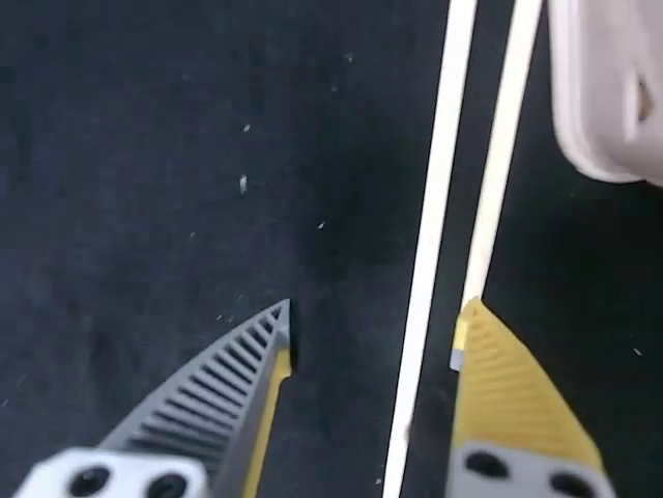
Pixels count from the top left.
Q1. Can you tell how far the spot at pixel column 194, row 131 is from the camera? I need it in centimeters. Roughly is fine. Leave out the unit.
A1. 13

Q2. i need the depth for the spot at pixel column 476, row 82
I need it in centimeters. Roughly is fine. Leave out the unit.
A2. 13

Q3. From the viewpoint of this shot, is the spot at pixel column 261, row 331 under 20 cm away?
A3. Yes

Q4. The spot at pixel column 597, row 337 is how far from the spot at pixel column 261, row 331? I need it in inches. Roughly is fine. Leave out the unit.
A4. 4

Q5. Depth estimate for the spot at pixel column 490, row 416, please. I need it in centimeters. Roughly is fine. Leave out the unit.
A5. 9

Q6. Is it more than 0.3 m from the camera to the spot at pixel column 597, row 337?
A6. No

